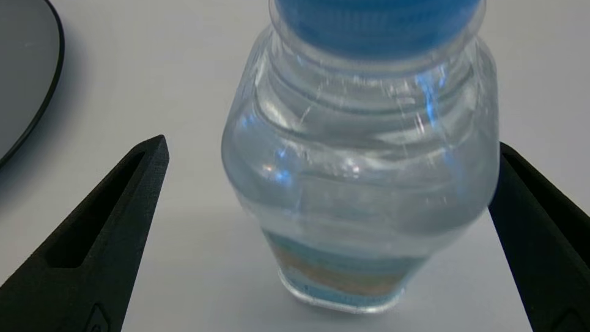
what's the gap in depth from point (85, 219) to point (213, 322)
Use inches. No need to be exact.
Answer:
Roughly 4 in
what's the gap in depth from point (291, 331) to point (154, 57)
Use inches. No need to be exact.
Answer:
Roughly 4 in
For point (113, 8) and point (506, 36), which is farther from the camera?
Answer:
Point (113, 8)
please estimate depth for point (495, 244)
Use inches. No need to be exact.
Answer:
Roughly 7 in
